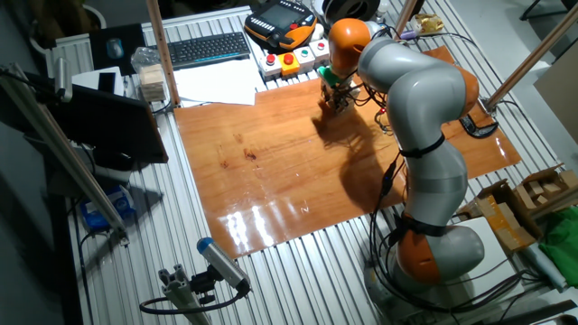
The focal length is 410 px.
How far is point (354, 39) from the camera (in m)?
1.173
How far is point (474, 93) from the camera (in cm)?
91.6
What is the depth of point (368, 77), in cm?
107.8
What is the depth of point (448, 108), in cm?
89.5
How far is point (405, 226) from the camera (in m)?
0.982
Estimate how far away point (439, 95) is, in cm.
88.0
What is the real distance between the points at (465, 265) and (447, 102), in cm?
38.9
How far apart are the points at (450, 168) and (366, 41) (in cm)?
47.7
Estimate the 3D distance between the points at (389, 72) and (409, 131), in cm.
19.9
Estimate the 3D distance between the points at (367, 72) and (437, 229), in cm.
43.6
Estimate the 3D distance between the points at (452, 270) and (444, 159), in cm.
26.3
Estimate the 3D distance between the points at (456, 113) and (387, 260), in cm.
48.9
